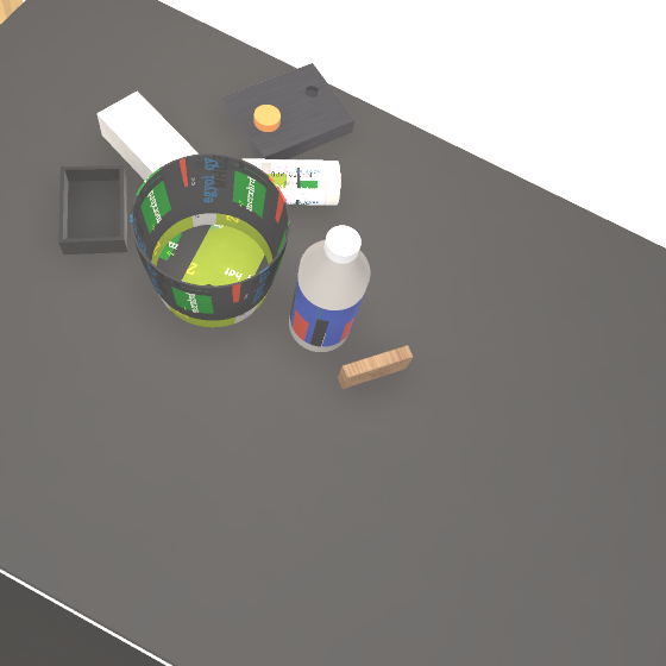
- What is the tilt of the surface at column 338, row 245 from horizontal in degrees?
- 1 deg
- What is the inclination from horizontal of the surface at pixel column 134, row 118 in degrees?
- 0 deg
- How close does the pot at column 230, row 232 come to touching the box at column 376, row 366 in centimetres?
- 10.6 cm
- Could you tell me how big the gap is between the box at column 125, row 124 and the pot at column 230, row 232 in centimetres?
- 4.4 cm
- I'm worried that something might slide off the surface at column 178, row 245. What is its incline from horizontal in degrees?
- 0 deg
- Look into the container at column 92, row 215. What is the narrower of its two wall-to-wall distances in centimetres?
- 5.7 cm
